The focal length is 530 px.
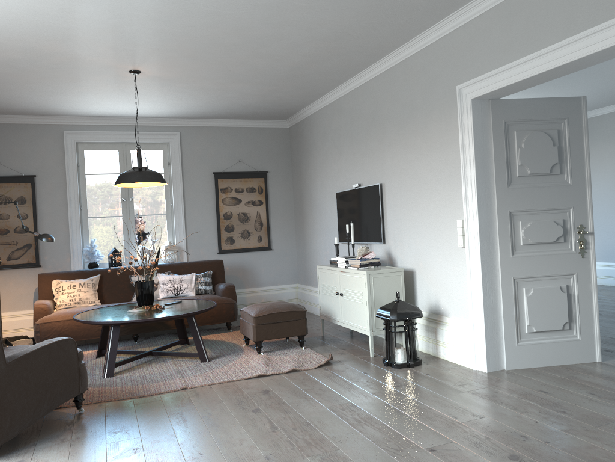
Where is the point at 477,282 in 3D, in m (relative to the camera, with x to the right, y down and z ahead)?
(1.30, 0.42, 4.07)

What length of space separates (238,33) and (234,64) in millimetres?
769

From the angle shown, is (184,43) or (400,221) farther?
(400,221)

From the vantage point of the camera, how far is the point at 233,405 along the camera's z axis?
361 centimetres

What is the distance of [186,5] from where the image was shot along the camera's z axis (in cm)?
365

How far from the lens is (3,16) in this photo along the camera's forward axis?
12.0 feet

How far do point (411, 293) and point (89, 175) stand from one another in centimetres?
442

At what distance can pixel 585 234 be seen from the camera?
4139 mm

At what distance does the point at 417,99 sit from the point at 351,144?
1366mm

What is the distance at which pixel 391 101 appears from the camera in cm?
512

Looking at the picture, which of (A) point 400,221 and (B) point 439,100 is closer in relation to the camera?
(B) point 439,100

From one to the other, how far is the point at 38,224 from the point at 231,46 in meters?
3.73

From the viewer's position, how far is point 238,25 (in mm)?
4062

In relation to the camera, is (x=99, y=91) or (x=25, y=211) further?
(x=25, y=211)

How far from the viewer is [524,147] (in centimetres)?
407

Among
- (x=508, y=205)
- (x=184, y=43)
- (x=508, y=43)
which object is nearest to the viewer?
(x=508, y=43)

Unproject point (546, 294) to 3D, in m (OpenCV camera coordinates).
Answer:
(1.84, 0.51, 4.09)

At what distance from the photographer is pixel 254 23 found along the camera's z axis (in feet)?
13.3

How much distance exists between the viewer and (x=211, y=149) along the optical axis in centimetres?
741

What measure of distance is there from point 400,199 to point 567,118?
1.58 m

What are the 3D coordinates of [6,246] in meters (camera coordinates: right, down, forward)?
(-3.64, 0.23, 6.44)

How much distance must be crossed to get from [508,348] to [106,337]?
3.72m

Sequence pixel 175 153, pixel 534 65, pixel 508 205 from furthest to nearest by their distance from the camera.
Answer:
pixel 175 153
pixel 508 205
pixel 534 65
